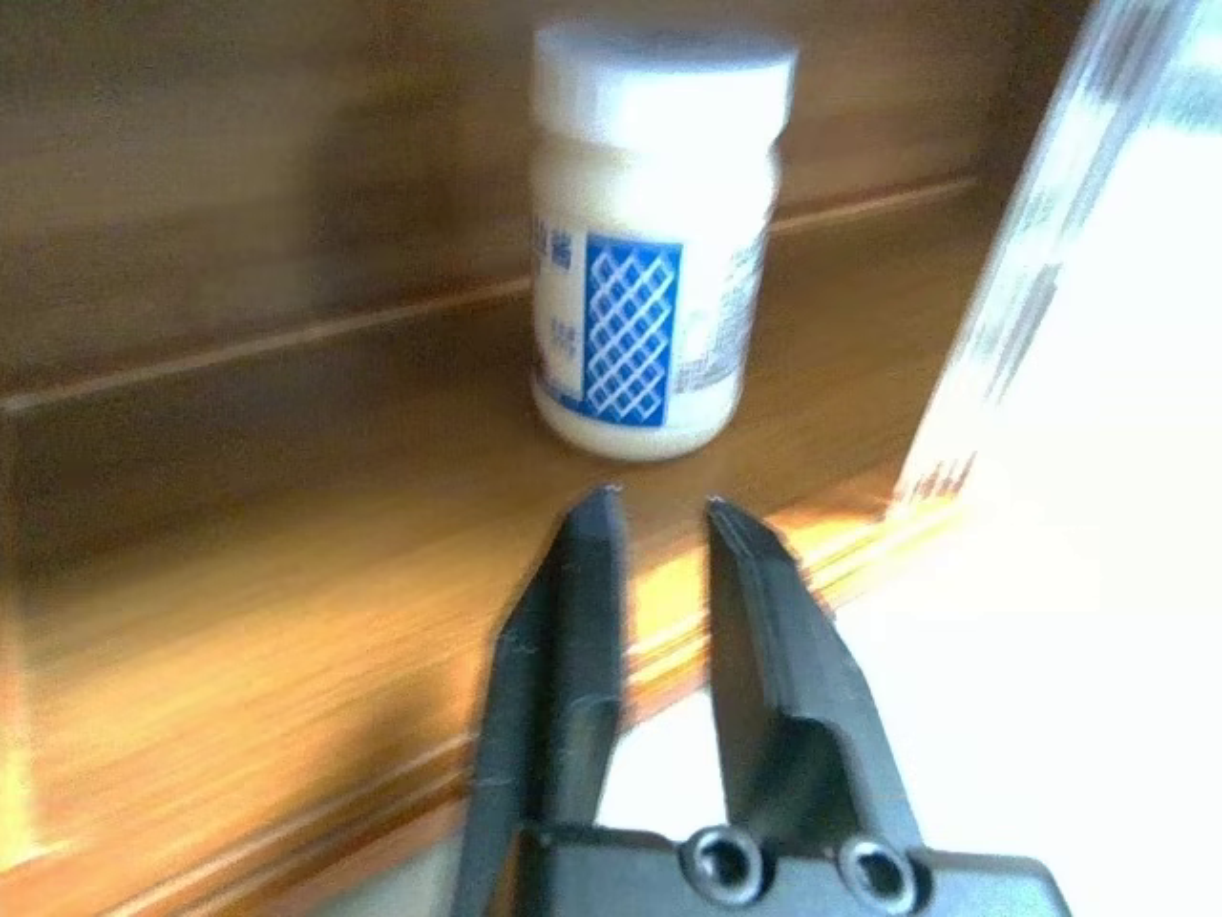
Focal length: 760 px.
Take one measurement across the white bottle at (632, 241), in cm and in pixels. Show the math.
Actual size ≈ 5.8 cm
Endpoints: (533, 236), (762, 249)
Size in the image = √((762 − 533)² + (249 − 236)²) = 229 px
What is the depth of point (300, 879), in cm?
13.9
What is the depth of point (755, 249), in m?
0.191
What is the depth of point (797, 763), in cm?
7.4
